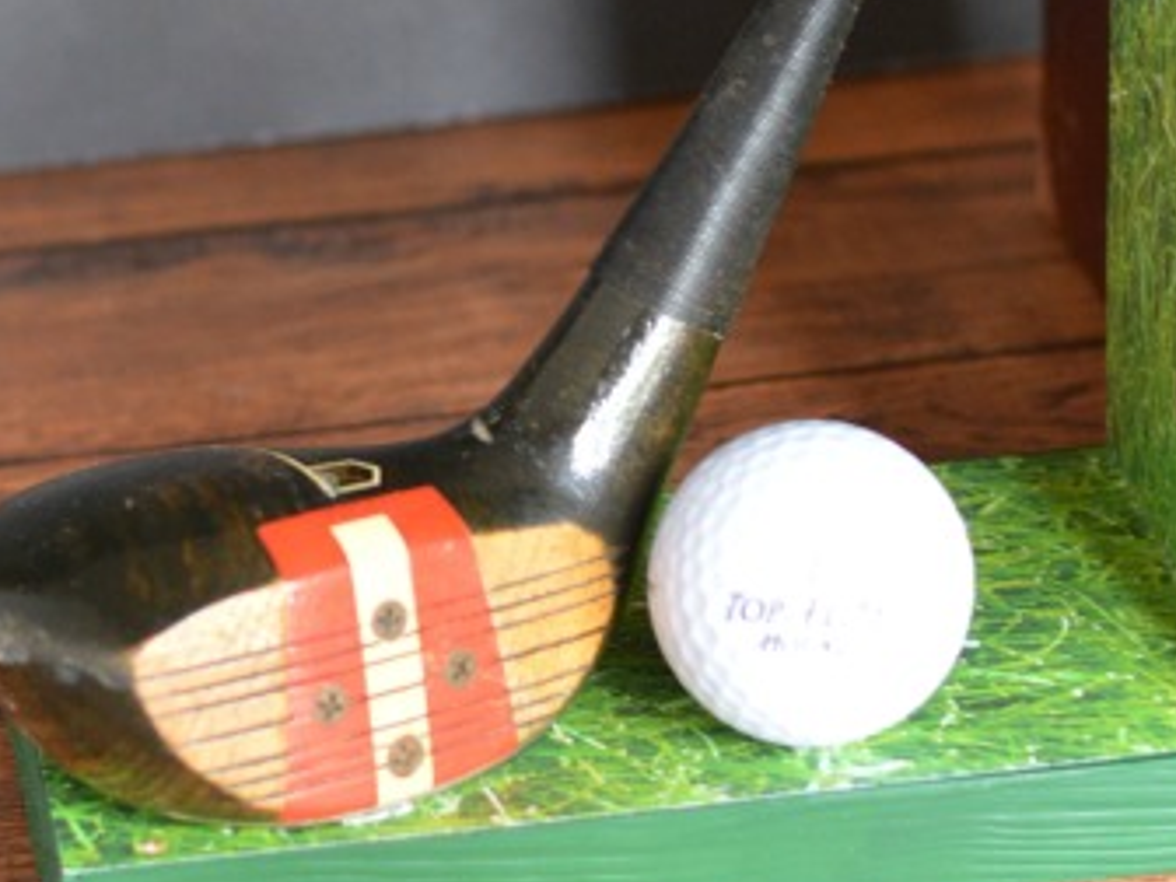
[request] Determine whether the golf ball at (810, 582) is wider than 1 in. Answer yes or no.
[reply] yes
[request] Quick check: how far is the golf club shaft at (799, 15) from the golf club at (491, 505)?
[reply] 3.1 in
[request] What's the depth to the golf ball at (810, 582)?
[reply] 32.5 in
